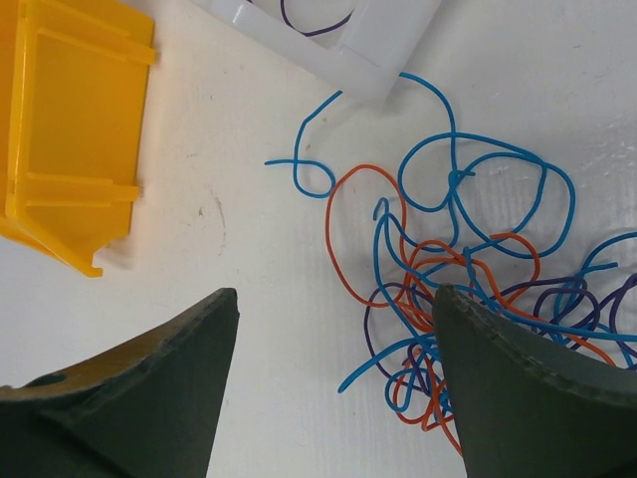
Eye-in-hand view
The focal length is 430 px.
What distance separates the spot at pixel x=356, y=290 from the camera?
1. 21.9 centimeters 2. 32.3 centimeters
1
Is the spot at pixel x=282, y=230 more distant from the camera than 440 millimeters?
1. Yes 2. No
2
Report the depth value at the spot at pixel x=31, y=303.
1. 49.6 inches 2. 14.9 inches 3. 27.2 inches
2
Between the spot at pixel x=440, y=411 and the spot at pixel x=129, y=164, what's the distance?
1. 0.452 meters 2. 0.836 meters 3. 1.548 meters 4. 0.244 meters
4
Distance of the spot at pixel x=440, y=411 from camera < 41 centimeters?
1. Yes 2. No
1
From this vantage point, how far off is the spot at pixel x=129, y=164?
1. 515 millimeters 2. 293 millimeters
2
